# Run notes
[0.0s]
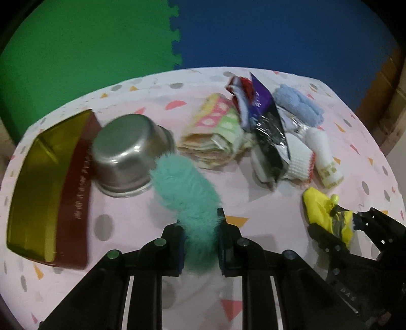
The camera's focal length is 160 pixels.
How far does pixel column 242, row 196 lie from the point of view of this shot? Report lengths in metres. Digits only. 0.170
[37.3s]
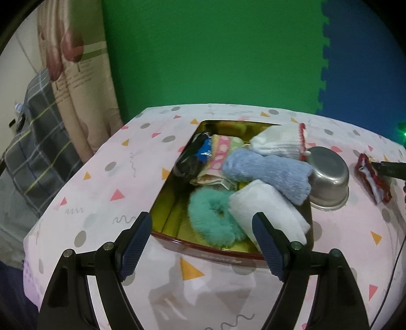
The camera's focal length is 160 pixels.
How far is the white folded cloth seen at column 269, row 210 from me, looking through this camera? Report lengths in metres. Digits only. 0.130
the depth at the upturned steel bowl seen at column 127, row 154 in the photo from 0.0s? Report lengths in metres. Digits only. 0.155
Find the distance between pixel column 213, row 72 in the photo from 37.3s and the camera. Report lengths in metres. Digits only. 0.415
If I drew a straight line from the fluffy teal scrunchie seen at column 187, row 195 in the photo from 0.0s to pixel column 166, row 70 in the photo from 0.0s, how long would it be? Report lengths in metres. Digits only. 0.398
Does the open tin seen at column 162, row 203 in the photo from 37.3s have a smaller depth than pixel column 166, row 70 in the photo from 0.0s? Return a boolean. True
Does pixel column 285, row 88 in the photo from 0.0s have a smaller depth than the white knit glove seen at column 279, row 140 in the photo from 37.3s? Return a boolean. False
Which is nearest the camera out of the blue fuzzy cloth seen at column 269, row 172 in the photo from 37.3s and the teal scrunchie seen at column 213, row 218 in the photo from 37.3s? blue fuzzy cloth
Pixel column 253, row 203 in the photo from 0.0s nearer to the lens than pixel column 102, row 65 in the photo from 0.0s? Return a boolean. True
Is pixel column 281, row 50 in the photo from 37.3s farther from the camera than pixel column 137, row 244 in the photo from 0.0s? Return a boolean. True
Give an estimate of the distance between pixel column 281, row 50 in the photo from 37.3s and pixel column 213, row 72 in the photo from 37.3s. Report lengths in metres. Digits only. 0.226
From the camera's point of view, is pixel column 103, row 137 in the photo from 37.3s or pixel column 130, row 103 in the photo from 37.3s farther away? pixel column 130, row 103 in the photo from 37.3s
